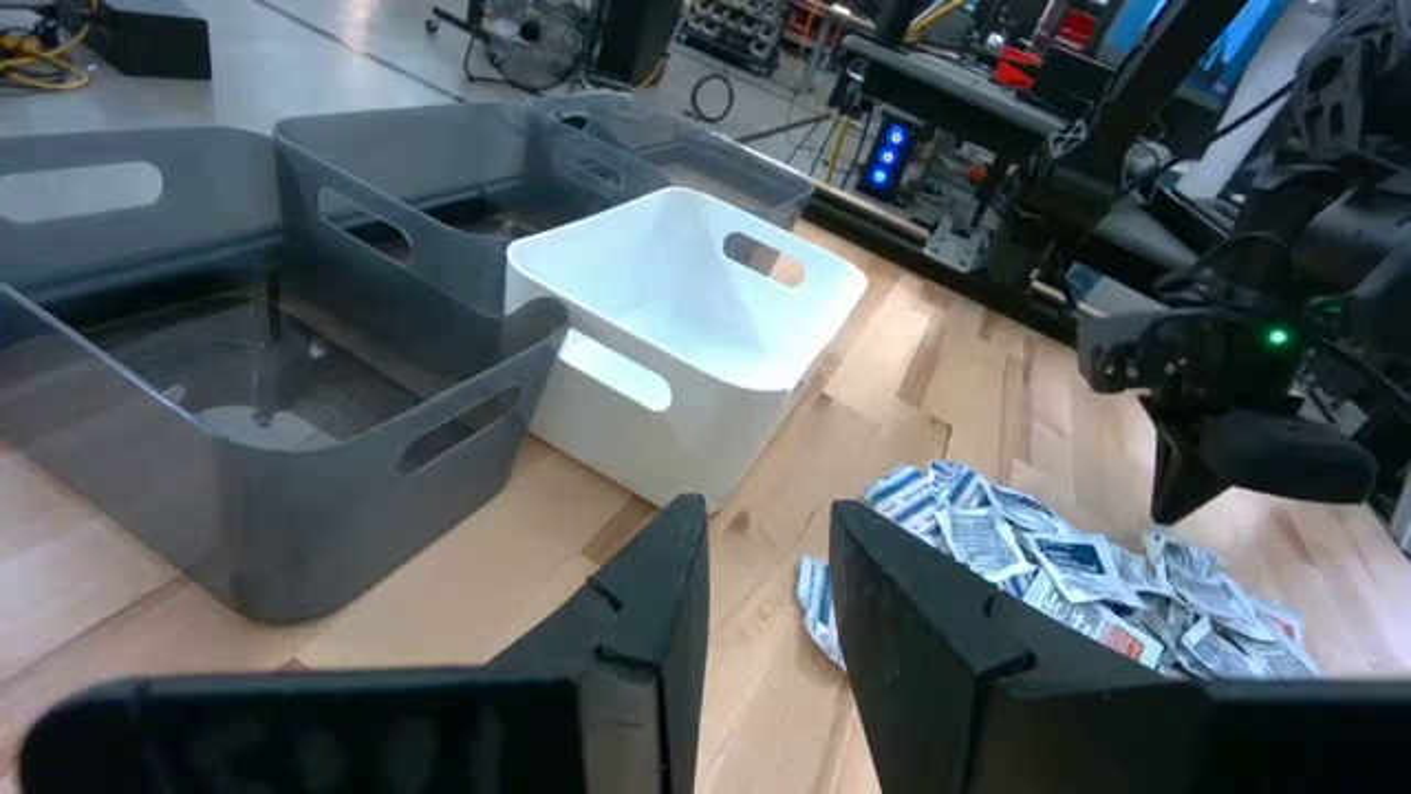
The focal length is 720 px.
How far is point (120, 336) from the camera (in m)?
0.34
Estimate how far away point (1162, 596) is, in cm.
38.3
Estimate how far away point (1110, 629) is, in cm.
34.8
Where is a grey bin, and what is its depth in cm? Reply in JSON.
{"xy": [261, 393], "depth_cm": 33.5}
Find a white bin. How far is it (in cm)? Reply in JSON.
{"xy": [664, 351], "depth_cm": 28.7}
